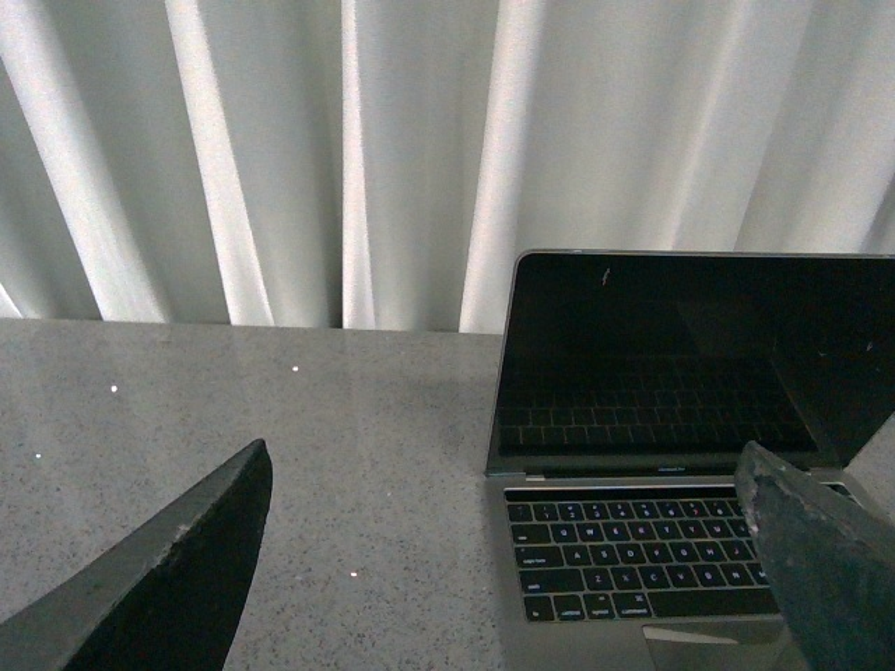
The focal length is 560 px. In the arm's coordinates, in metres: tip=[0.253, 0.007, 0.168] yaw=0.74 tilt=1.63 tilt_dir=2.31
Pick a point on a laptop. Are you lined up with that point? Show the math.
Laptop: pixel (657, 462)
Spot straight below the gripper: below the picture
Gap right in the picture ≈ 0.162 m
Gap up in the picture ≈ 0.264 m
Picture right, in the arm's axes = (cos(yaw), sin(yaw)) = (cos(0.74), sin(0.74)) = (0.738, 0.674)
Picture up, in the arm's axes = (-sin(yaw), cos(yaw)) = (-0.674, 0.738)
Move = gap right × picture right + gap up × picture up = 0.162 × (0.738, 0.674) + 0.264 × (-0.674, 0.738) = (-0.058, 0.304) m
New position = tip + move = (0.253, 0.007) + (-0.058, 0.304) = (0.195, 0.311) m
Distance to move = √((-0.058)² + 0.304²) = 0.309 m
Lined up (within 0.02 m)? 0.309 ≥ 0.02, so no
